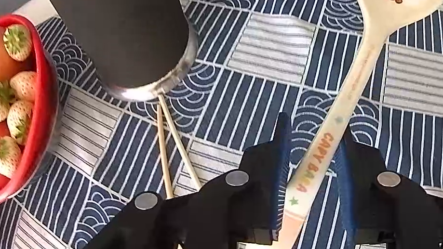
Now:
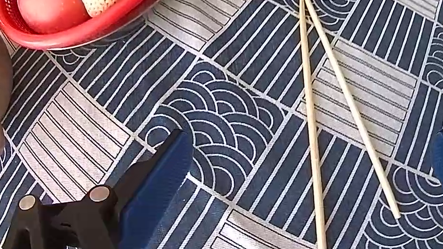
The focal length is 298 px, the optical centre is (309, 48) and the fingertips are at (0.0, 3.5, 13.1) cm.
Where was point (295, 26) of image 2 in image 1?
[156, 137]
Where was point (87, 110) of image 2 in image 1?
[39, 231]
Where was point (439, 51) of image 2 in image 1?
[305, 121]
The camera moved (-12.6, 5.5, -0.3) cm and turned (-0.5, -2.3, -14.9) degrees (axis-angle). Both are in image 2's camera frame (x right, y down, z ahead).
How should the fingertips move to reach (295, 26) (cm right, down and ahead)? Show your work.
Same point in image 1: (156, 137)
Lens distortion: too large to triangulate
Estimated depth ≈ 23.0 cm
Right of the camera = (x - centre x) * depth / focal length = (295 - 309) * 23.0 / 298 = -1.1 cm
Down from the camera = (y - centre y) * depth / focal length = (26 - 48) * 23.0 / 298 = -1.7 cm
From the fingertips = (right, down, depth) - fingertips = (-1.1, -1.7, 23.0) - (0.0, 3.5, 13.1) = (-1.1, -5.2, 9.9) cm
Is that point where the fingertips would close? no
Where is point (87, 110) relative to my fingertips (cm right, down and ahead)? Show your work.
Same point in image 1: (39, 231)
Lens distortion: too large to triangulate
Estimated depth ≈ 15.7 cm
Right of the camera ≈ -15.1 cm
Down from the camera ≈ 4.2 cm
From the fingertips = (right, down, depth) - fingertips = (-15.1, 4.2, 15.7) - (0.0, 3.5, 13.1) = (-15.1, 0.7, 2.6) cm
Is that point where the fingertips would close? no
